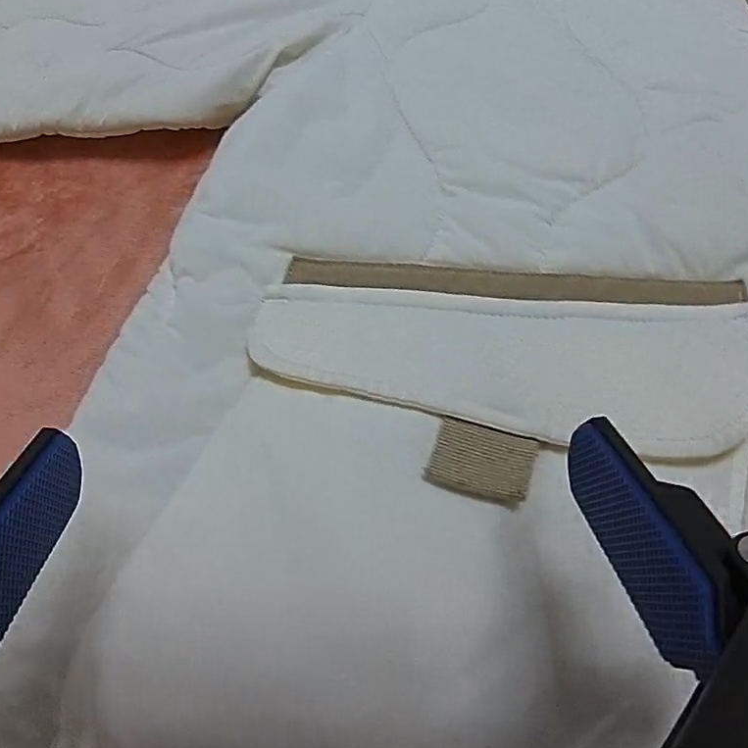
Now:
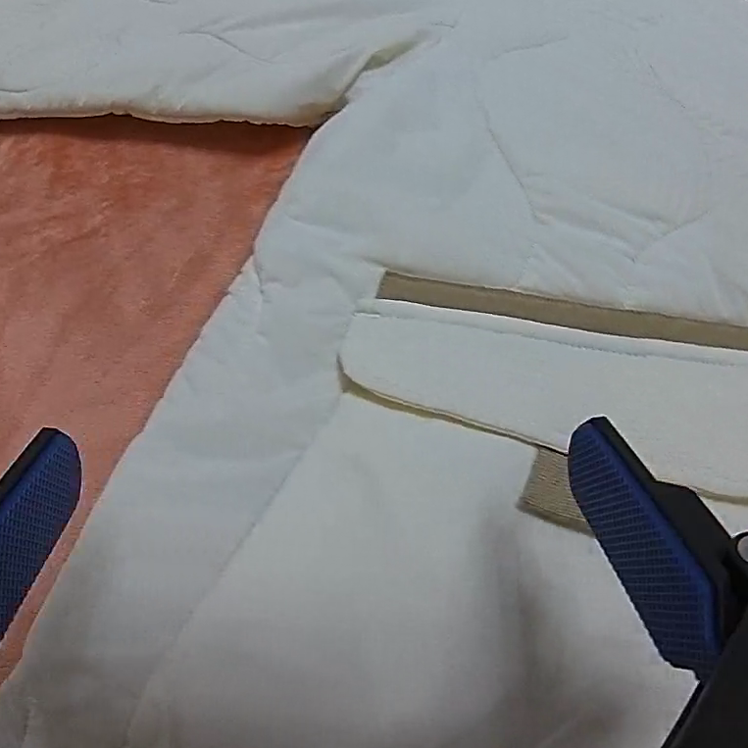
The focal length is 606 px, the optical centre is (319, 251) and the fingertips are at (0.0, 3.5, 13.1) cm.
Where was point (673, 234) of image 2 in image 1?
[594, 194]
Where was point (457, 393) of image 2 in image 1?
[362, 369]
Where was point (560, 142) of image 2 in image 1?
[471, 114]
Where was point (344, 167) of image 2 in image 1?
[253, 161]
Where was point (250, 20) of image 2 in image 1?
[169, 31]
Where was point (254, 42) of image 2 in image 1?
[172, 52]
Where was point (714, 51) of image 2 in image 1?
[639, 9]
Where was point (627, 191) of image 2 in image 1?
[543, 155]
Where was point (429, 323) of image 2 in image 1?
[336, 303]
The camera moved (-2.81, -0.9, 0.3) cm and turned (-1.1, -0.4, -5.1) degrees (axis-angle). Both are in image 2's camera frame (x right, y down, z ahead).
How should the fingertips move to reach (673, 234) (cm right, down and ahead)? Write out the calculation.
In image 1: (594, 194)
Lens distortion: too large to triangulate
Depth by eye: about 18.7 cm
Right of the camera: about 12.5 cm
Down from the camera: about -0.6 cm
Offset = (right, down, depth) - fingertips = (12.5, -0.6, 18.7) - (0.0, 3.5, 13.1) = (12.5, -4.1, 5.6) cm
If I closed now, would that point be between the fingertips? no
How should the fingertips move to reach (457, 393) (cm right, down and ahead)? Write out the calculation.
In image 1: (362, 369)
Lens distortion: small
With the camera's turn undone = (362, 369) rotated by (1.1, 0.4, 5.1) degrees = (356, 361)
Parallax in x = 356 - 457 = -101 px
Pixels from centre = 356 - 319 = 37 px
Depth = (focal length * move right - pixels from centre * move ahead) / parallax = (606 * (-2.81) - 37 * 0.3) / (-101) = (-1702.86 - 11.1) / (-101) = -1713.96 / (-101) = 17.0 cm
Right of the camera: about 4.0 cm
Down from the camera: about 4.1 cm
Offset = (right, down, depth) - fingertips = (4.0, 4.1, 17.0) - (0.0, 3.5, 13.1) = (4.0, 0.6, 3.9) cm
If I closed now, would that point be between the fingertips? no
